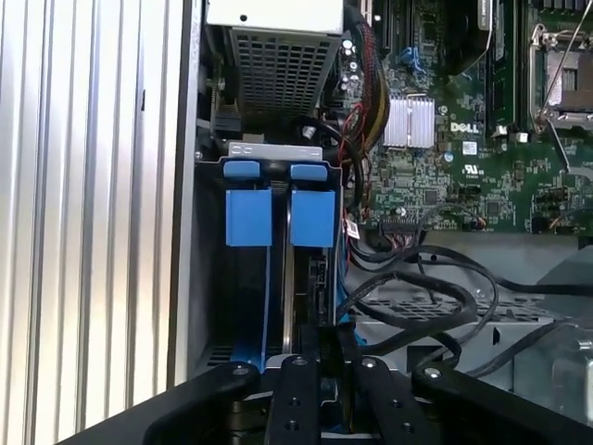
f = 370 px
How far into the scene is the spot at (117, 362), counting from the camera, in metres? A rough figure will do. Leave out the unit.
0.30
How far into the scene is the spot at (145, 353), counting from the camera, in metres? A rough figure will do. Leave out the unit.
0.30
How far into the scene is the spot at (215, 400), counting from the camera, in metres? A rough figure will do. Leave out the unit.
0.09
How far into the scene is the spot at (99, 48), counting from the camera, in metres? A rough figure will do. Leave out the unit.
0.31
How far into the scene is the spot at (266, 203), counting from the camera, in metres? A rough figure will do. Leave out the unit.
0.17
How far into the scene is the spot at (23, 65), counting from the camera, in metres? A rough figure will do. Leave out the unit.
0.30
